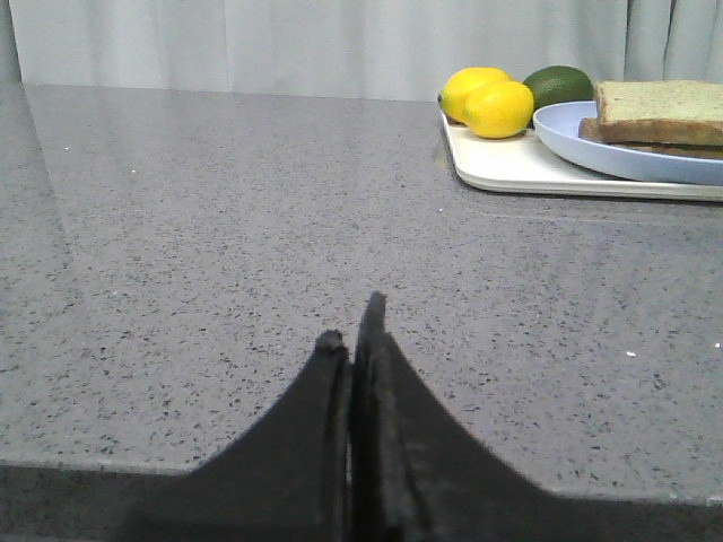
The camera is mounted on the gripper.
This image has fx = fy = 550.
Give me the range from the camera to point (688, 342).
263mm
I'd like the distance from the camera to point (616, 199).
435mm
Point (49, 331) closer than 200mm to the lens? Write 1 for yes and 0 for no.
0
Could you check if point (272, 169) is closer to the camera than 1000mm? Write 1 for yes and 0 for no.
1
Need the camera-distance difference: point (180, 75) minus point (538, 164).
251mm
